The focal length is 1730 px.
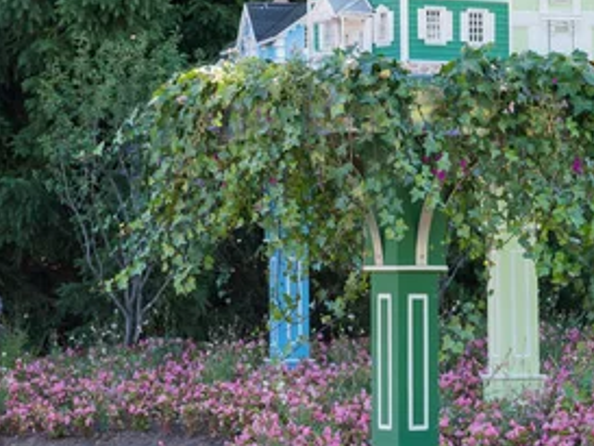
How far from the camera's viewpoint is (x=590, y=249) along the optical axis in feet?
28.0

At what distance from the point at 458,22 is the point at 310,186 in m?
1.58

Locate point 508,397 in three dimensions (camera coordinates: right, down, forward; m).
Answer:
(1.27, 1.05, 10.48)

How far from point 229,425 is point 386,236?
2875mm

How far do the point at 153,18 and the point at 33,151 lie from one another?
169cm

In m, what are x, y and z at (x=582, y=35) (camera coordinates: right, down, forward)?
(1.91, -1.26, 11.62)

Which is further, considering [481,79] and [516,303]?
[516,303]

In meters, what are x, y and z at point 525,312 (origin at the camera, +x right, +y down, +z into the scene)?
(1.52, 0.59, 11.55)

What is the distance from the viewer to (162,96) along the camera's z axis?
8.79m

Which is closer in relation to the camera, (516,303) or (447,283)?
(516,303)

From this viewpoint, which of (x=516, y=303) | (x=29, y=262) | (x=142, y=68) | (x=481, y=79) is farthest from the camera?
(x=29, y=262)

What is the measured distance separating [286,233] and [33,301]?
9.19m

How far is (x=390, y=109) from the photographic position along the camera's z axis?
815cm

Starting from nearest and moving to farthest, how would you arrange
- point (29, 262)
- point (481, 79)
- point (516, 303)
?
point (481, 79), point (516, 303), point (29, 262)

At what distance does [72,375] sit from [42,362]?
0.65 m

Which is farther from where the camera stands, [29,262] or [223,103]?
[29,262]

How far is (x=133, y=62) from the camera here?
15.2 metres

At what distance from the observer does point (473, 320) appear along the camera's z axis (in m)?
8.55

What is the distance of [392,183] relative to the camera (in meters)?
8.41

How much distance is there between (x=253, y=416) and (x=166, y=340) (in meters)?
3.94

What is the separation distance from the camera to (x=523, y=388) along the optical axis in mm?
10831

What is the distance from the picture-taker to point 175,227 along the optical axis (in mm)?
8788

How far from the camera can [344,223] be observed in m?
8.34
